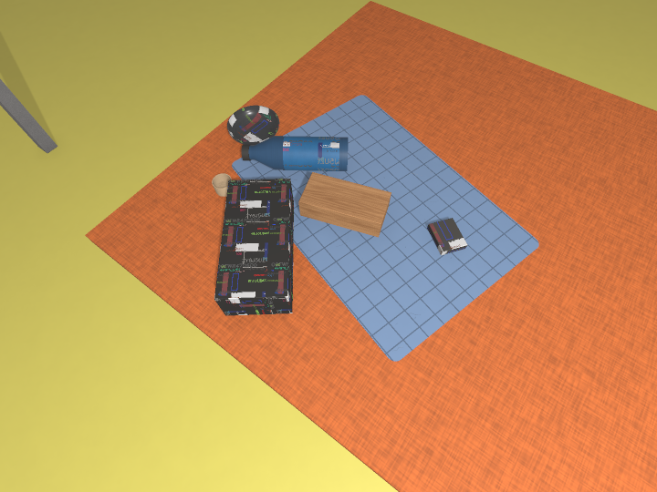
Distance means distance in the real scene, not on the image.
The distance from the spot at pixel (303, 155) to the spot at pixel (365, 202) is 14.5 cm.
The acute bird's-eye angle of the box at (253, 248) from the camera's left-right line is 88 degrees.
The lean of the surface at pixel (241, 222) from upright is 90 degrees.
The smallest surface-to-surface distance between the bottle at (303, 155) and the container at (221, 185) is 4.0 cm.
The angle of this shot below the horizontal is 60 degrees.
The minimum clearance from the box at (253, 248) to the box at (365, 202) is 1.2 cm.
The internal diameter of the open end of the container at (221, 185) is 3.3 cm.
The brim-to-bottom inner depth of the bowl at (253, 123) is 2.3 cm.
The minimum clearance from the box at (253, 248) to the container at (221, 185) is 2.7 cm.
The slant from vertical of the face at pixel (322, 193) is 90 degrees.
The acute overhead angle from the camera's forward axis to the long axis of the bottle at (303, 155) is 87 degrees.
